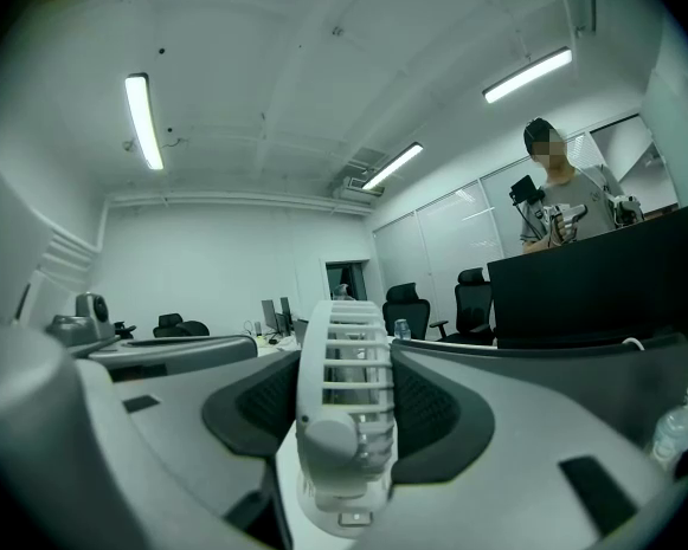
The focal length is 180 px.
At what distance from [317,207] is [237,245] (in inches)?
61.02

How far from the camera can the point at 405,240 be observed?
313.5 centimetres

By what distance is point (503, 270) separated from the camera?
0.388 meters

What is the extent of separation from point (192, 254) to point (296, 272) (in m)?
1.693

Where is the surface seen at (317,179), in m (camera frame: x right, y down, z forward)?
(-0.534, -1.920, 3.298)

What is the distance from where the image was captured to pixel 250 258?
2.696m

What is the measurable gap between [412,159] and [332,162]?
4.780 feet

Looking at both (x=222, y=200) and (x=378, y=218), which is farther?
(x=378, y=218)

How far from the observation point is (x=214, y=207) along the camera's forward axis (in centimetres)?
246.8

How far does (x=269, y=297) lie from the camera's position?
276.8 centimetres

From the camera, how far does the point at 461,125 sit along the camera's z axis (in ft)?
6.099

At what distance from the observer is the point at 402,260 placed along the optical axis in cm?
325.4

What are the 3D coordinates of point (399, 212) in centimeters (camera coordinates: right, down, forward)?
(104.1, -117.7, 314.3)

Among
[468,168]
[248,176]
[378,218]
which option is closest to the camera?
[468,168]

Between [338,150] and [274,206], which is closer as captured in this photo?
[338,150]

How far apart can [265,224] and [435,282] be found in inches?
119.18

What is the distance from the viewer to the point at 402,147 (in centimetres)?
276.1

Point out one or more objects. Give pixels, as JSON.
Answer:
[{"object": "fan", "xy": [345, 407]}]
